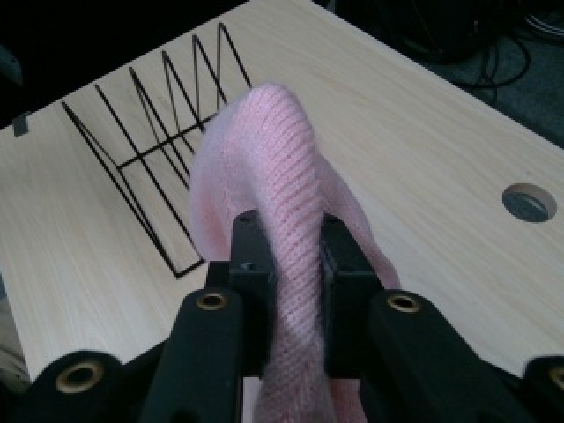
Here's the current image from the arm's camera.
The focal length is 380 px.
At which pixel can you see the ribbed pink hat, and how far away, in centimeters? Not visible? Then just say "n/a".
[288, 185], 8.7 centimeters
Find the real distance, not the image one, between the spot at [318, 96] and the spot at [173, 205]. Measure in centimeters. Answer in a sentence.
That's roughly 25.0 centimeters.
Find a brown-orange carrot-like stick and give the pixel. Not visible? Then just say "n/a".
n/a
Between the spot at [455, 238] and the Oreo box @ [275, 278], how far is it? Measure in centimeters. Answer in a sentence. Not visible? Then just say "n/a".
n/a
